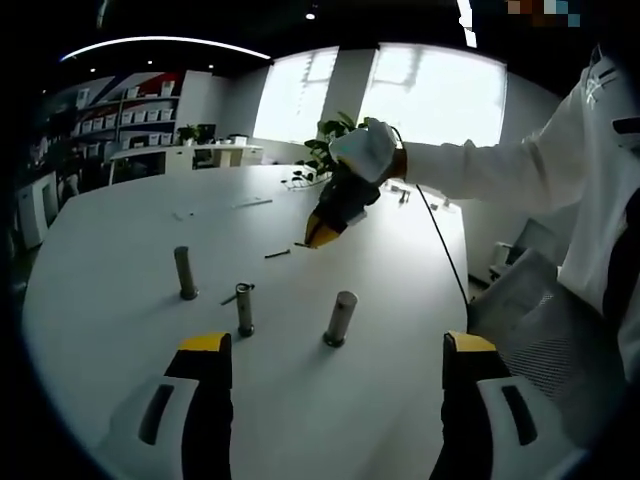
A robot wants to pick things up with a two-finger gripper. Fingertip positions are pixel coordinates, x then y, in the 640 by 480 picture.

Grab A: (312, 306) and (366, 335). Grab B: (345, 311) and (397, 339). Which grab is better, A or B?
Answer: A

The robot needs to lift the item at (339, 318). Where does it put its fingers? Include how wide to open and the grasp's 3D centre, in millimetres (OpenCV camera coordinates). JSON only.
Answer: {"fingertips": [[321, 312], [359, 325]], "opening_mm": 42, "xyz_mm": [6, 77, 208]}

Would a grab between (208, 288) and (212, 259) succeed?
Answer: No

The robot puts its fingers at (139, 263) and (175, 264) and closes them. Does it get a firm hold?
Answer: No

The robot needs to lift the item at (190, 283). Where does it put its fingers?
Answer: [[169, 275], [200, 269]]

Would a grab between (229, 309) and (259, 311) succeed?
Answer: Yes

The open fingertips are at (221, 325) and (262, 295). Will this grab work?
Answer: Yes

